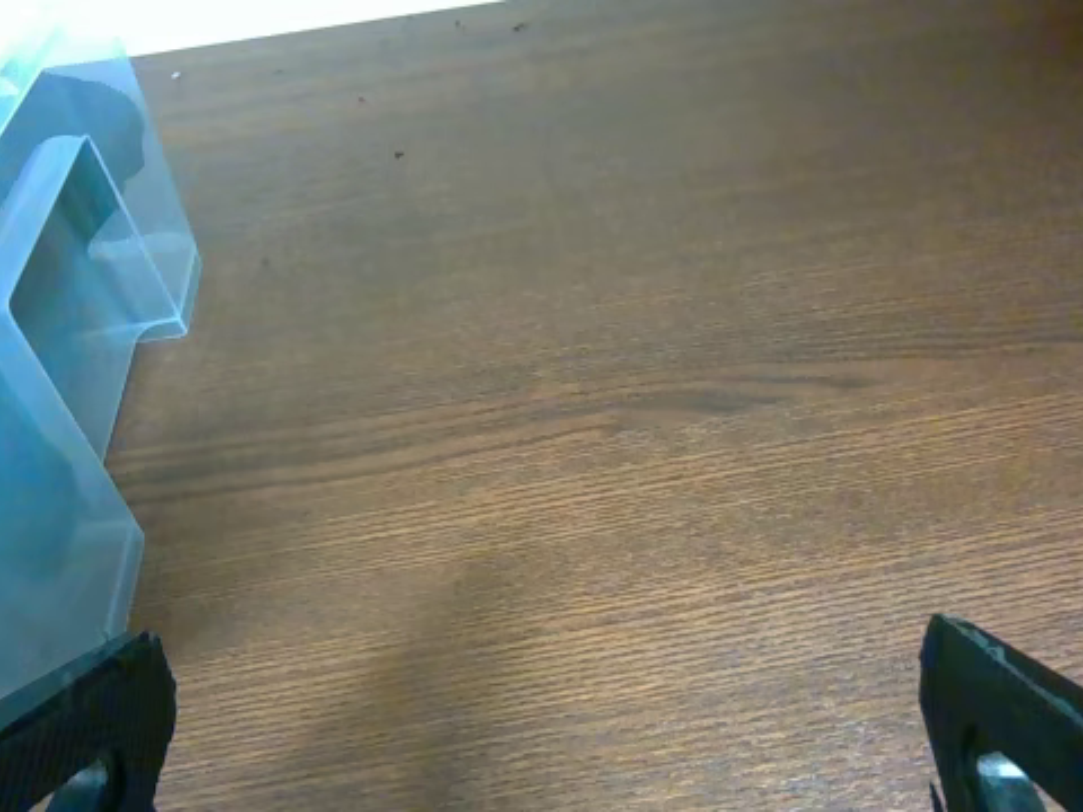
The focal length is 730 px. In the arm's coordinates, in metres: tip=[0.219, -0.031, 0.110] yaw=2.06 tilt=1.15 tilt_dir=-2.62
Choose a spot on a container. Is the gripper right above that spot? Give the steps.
Container: pixel (19, 267)
Spot straight below the gripper: below the picture
Error right in the picture ≈ -0.137 m
Error up in the picture ≈ 0.119 m
Picture right, in the arm's axes = (cos(yaw), sin(yaw)) = (cos(2.06), sin(2.06)) = (-0.470, 0.883)
Picture up, in the arm's axes = (-sin(yaw), cos(yaw)) = (-0.883, -0.470)
Move = error right * picture right + error up * picture up = -0.137 * (-0.470, 0.883) + 0.119 * (-0.883, -0.470) = (-0.041, -0.177) m
Goal = tip + move = (0.219, -0.031) + (-0.041, -0.177) = (0.178, -0.208) m
Distance to move = sqrt((-0.041)^2 + (-0.177)^2) = 0.182 m
Lined up (within 0.02 m)? 0.182 >= 0.02, so no
